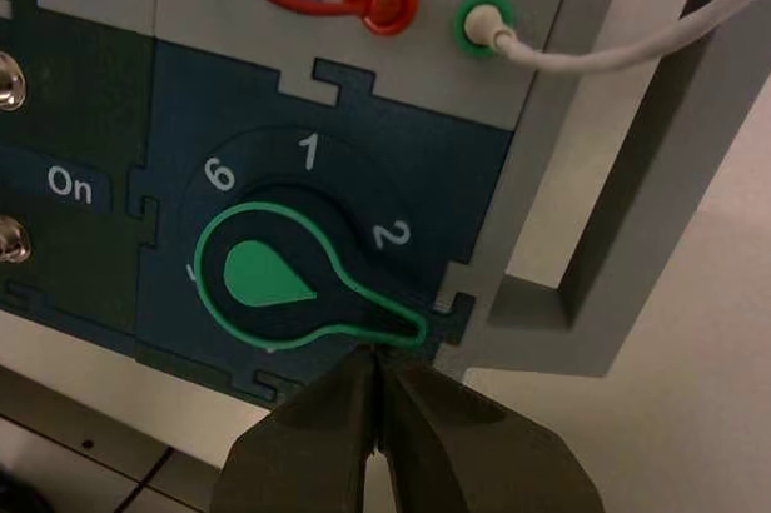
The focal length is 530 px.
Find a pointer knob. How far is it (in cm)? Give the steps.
Location: (274, 279)
Edge pixels: (243, 341), (358, 248)
Span in the image = sqrt((358 - 243)^2 + (341 - 248)^2) = 148 px
Real span: about 4.1 cm
Depth = focal length * real span / span in the image = 530 * 4.1 / 148 = 14.7 cm
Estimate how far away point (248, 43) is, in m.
0.137
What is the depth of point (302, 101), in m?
0.140
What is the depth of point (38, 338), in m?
0.319
